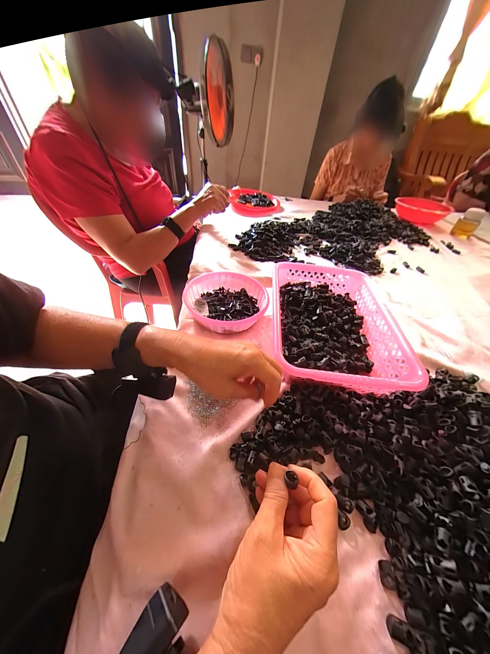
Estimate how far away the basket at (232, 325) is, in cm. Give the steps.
Edges: (183, 302), (269, 302)
Real size: about 18.0 cm
Size in pixels = 269 - 183 = 86 px
Focal length: about 220 px
Distance from the camera = focal length * real size / size in pixels = 220 * 18.0 / 86 = 46.0 cm
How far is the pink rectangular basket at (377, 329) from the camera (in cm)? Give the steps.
Edges: (276, 358), (419, 358)
Real size: about 27.6 cm
Size in pixels = 419 - 276 = 143 px
Distance from the camera = focal length * real size / size in pixels = 220 * 27.6 / 143 = 42.5 cm
